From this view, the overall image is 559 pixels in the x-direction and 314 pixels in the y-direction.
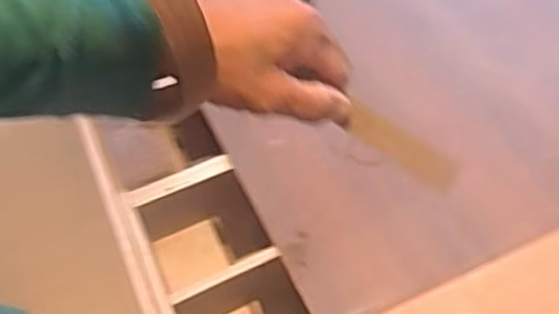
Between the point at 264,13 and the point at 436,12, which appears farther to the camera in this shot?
the point at 436,12

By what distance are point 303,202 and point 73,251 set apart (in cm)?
100.2

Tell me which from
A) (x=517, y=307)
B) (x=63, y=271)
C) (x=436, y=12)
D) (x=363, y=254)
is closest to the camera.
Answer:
(x=517, y=307)

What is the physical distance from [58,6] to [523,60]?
4.126ft

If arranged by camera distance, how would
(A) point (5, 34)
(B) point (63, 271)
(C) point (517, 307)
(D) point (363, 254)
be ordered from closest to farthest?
1. (A) point (5, 34)
2. (C) point (517, 307)
3. (D) point (363, 254)
4. (B) point (63, 271)

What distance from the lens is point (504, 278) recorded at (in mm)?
1072

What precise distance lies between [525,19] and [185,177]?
856mm

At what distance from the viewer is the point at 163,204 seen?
4.372 ft

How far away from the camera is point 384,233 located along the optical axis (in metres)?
1.164

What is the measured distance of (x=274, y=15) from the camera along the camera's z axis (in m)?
0.420

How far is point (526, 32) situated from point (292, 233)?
745 millimetres

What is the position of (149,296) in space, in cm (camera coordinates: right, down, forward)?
(-20.6, 22.6, 115.8)

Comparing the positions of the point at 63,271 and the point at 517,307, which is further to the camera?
the point at 63,271

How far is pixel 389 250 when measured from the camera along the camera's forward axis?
114.1 centimetres

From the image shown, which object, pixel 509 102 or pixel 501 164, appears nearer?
pixel 501 164

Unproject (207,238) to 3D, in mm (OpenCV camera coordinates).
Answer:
(-137, 160, 1383)

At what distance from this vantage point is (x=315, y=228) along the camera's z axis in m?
1.217

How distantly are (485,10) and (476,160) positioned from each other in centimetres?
49.8

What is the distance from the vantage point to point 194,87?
0.406 metres

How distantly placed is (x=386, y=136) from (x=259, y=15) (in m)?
0.113

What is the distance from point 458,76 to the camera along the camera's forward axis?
1429 mm

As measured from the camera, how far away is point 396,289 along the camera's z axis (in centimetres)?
108.7

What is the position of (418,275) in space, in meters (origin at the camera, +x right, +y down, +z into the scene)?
(0.230, 0.197, 1.097)
